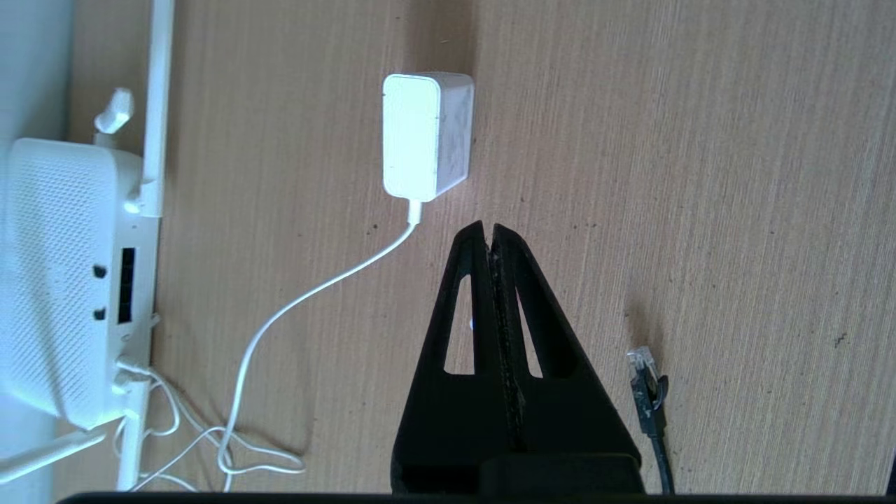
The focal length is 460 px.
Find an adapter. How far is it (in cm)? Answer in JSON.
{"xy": [425, 137], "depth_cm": 20.2}
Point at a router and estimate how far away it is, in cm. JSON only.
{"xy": [59, 279], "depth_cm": 32.5}
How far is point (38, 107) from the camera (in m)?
0.352
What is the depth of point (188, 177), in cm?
32.4
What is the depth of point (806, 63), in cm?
19.2
